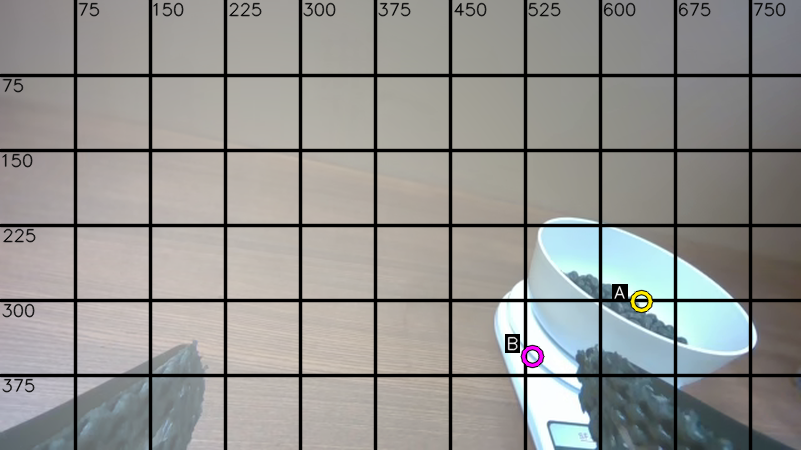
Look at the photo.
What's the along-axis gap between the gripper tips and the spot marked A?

approx. 24.7 cm

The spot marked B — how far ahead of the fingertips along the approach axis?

approx. 17.3 cm

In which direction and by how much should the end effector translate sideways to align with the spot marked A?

right by 23.1 cm

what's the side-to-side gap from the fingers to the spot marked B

right by 10.4 cm

